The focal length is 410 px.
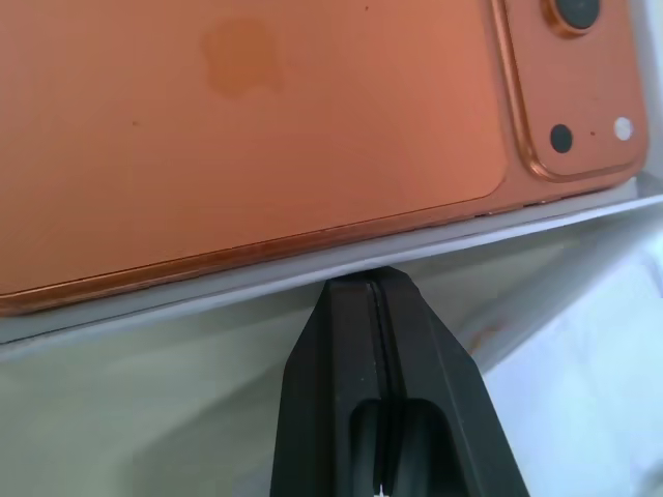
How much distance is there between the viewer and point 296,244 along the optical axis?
0.077 metres

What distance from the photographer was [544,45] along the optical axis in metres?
0.093

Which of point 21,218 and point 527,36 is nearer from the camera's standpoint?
point 21,218

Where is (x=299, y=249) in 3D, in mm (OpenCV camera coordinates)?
(-5, 0, 77)

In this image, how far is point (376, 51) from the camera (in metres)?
0.081

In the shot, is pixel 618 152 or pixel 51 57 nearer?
pixel 51 57

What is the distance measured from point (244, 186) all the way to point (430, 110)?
0.135ft

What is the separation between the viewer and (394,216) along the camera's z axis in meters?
0.081

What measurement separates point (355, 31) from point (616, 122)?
0.071 metres

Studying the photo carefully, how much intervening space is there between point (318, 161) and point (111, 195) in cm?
3.7

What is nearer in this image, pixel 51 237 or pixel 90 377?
pixel 51 237

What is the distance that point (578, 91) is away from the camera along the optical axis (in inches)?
3.81

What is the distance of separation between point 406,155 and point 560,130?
0.138 feet

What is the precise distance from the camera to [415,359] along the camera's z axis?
6.2cm

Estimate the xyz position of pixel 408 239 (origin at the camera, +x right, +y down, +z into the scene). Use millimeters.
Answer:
(17, -2, 85)

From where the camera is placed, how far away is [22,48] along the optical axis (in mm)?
68

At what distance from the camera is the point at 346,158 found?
7.8 cm

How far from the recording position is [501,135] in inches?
3.53

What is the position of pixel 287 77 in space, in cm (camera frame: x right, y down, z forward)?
(-0.7, -3.2, 7.7)

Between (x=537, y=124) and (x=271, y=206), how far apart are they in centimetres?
6.4

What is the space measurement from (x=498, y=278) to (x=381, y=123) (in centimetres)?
6.3
